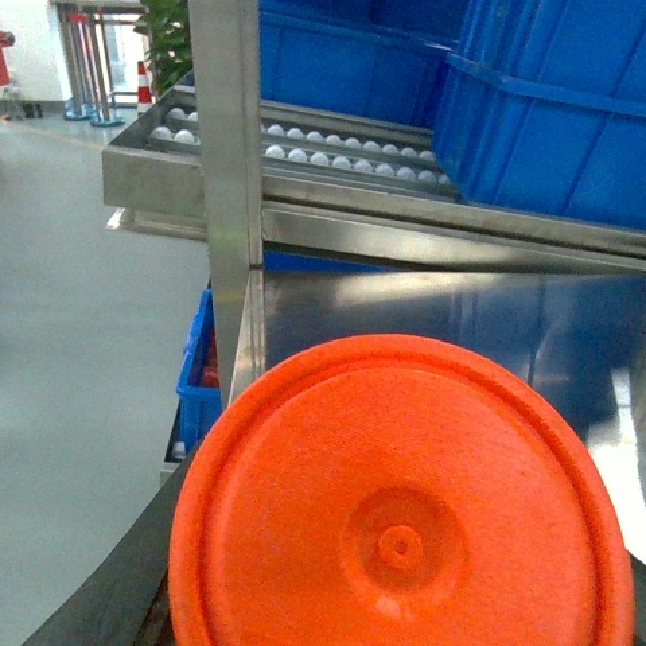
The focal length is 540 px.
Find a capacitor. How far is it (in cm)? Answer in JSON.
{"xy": [400, 499], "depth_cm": 6.4}
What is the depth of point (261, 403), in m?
0.066
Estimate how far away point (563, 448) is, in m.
0.064
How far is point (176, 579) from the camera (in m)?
0.063
